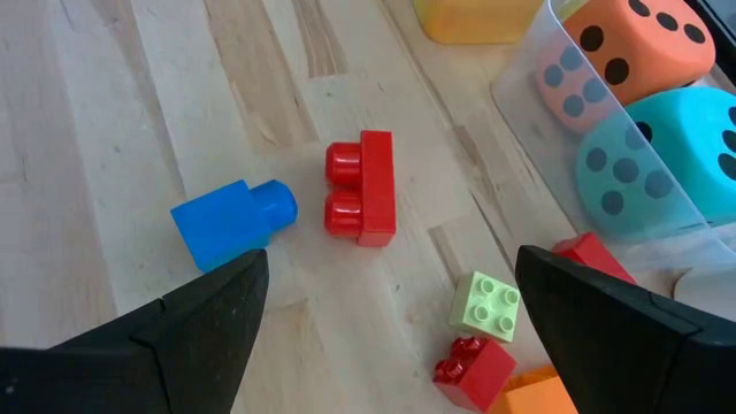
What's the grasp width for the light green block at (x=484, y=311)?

0.035 m.

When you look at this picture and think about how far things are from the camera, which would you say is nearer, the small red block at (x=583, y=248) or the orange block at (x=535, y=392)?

The orange block.

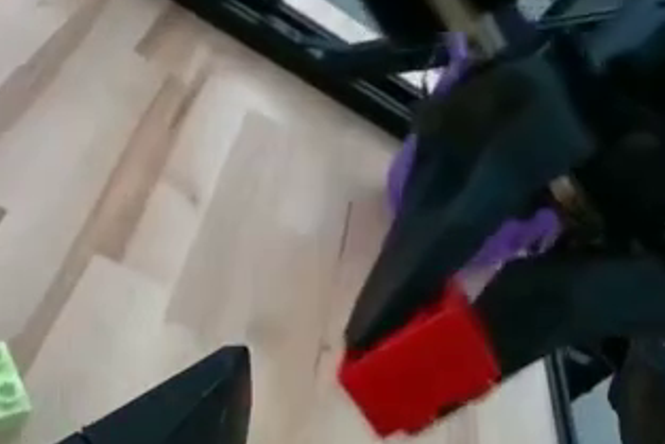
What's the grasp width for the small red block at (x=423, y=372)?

0.021 m.

